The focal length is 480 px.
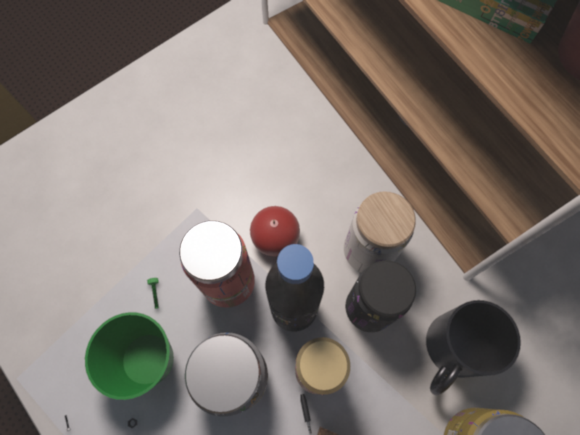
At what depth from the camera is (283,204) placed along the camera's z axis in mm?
664

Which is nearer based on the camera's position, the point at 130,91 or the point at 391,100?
the point at 391,100

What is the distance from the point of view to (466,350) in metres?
0.594

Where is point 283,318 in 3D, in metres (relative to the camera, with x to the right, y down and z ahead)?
(-0.007, 0.107, 0.512)

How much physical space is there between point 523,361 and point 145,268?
49.1 centimetres

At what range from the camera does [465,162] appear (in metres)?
0.531

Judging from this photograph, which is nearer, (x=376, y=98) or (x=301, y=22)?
(x=376, y=98)

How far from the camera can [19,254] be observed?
2.105 ft

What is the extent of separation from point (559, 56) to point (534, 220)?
0.171m

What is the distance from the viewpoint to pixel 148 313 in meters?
0.613

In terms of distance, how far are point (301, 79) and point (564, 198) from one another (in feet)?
1.309

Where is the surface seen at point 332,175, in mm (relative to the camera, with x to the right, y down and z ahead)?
(60, -60, 680)

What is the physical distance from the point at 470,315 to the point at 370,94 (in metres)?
0.343

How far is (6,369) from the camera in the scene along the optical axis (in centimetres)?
59.2

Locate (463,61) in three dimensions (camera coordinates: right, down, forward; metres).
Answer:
(0.150, -0.135, 0.416)

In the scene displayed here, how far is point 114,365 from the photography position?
22.29 inches

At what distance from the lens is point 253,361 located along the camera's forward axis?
19.35 inches

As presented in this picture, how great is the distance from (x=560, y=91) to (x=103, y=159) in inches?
22.42

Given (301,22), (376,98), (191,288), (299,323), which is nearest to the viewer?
(299,323)

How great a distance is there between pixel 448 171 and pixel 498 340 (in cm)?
21.2

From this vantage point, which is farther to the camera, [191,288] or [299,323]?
[191,288]

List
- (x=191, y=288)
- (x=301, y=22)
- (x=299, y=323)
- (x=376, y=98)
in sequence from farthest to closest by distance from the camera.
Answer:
(x=301, y=22)
(x=376, y=98)
(x=191, y=288)
(x=299, y=323)

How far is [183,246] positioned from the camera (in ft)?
1.603
